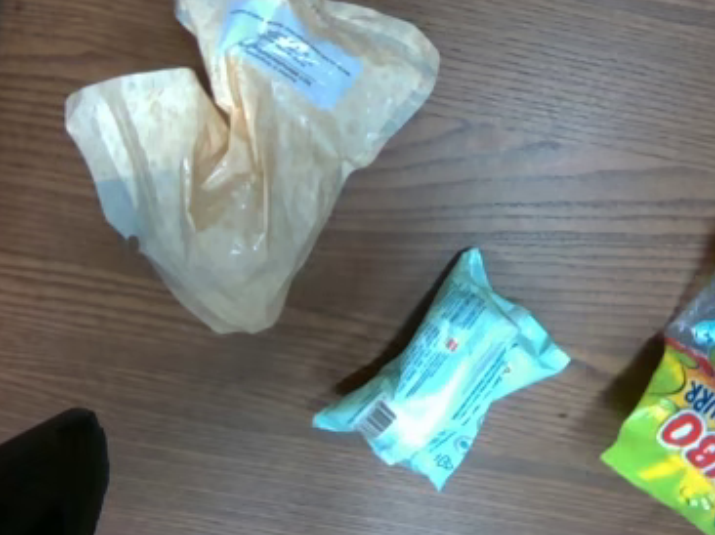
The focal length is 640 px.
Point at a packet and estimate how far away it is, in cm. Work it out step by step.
Position in the image: (483, 350)
Opposite edges: (379, 458), (517, 306)
Size in pixels = √((517 - 379)² + (458 - 306)²) = 205 px
Physical size ≈ 11.3 cm
Distance from the camera = focal length · physical size / size in pixels = 640 · 11.3 / 205 = 35.3 cm
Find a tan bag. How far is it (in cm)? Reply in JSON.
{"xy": [219, 180], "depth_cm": 30.6}
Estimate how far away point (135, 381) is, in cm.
36.9
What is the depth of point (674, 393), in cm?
36.5
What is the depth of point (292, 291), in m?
0.371
